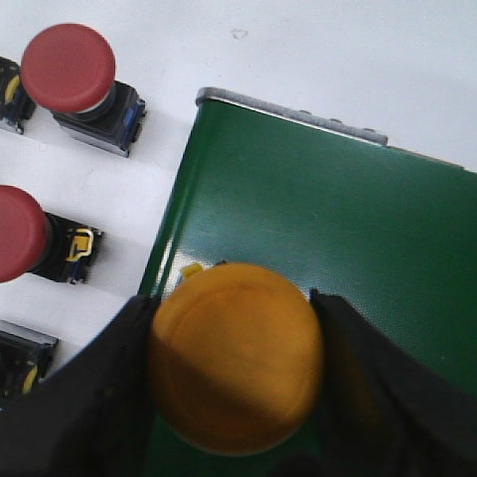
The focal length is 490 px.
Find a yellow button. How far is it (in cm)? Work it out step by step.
Pixel: (235, 352)
Edge pixels: (235, 263), (235, 454)
Apparent size = 454 - 263 = 191 px
True size ≈ 3.9 cm
Distance = focal length · true size / apparent size = 490 · 3.9 / 191 = 10.0 cm
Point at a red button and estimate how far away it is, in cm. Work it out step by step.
Pixel: (69, 67)
Edge pixels: (21, 68), (114, 68)
Apparent size = 114 - 21 = 93 px
True size ≈ 3.7 cm
Distance = focal length · true size / apparent size = 490 · 3.7 / 93 = 19.5 cm
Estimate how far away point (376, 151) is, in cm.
19.8
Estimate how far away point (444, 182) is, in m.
0.197
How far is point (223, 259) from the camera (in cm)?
19.2
